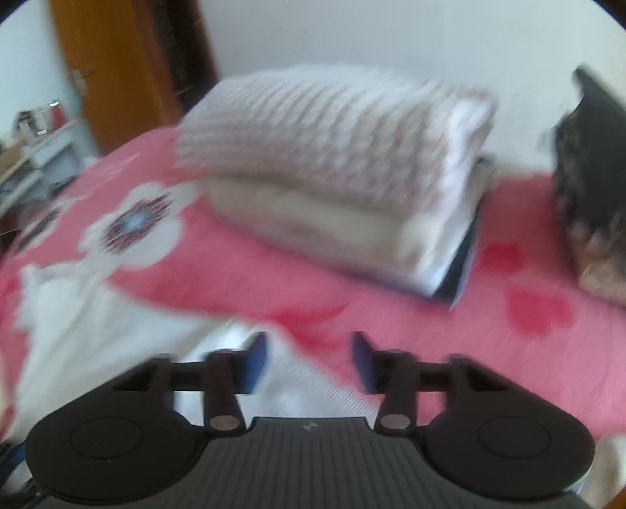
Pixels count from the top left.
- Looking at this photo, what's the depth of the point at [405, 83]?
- About 7 in
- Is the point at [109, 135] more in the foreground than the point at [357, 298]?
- No
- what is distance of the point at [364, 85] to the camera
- About 6 in
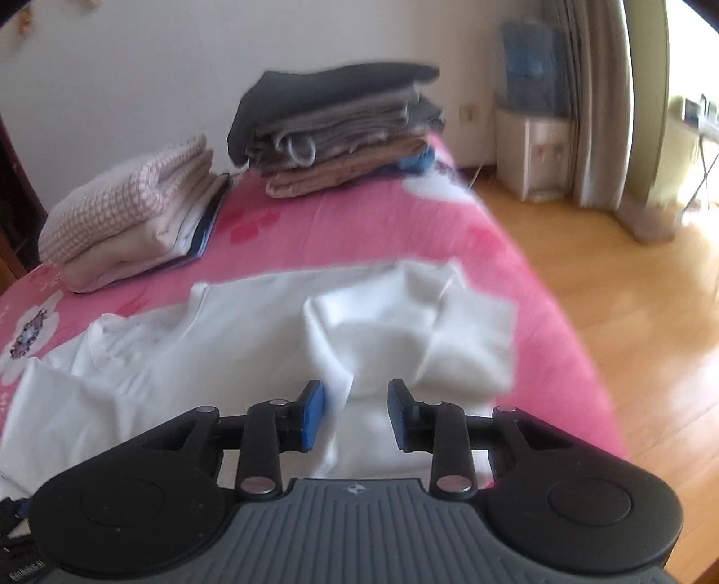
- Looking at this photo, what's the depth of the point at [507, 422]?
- About 3 in
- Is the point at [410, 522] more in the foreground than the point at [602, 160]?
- Yes
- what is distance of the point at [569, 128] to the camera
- About 37 in
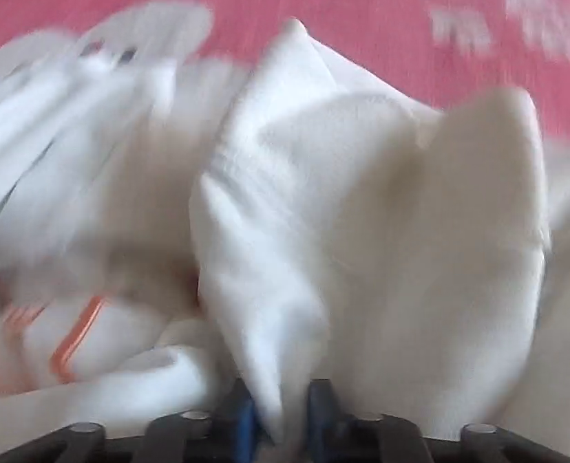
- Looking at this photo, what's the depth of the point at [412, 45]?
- About 11 in
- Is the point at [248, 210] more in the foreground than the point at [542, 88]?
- Yes
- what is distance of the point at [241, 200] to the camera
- About 6 in
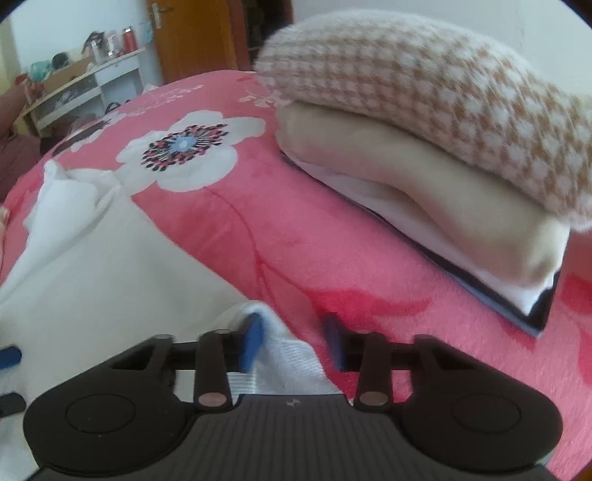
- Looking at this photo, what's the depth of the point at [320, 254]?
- About 7 in
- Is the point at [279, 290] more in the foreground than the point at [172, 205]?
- Yes
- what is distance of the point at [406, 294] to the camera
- About 6 in
